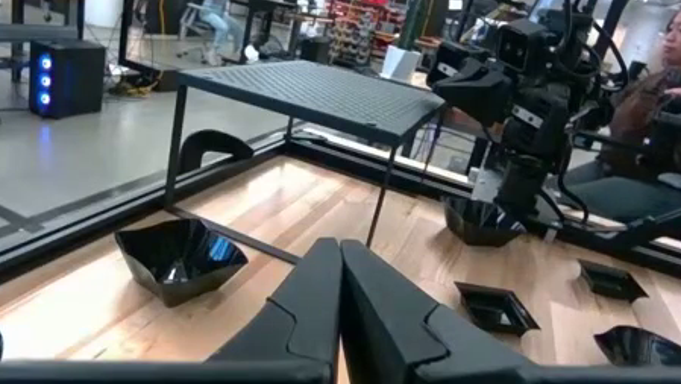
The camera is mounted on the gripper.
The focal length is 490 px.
The distance from the camera to pixel (6, 91) is 346 cm.
In this photo, of pixel (52, 263) and pixel (396, 161), the more distant one is pixel (396, 161).
In this image, the depth of pixel (217, 29) is roughly 407 cm.
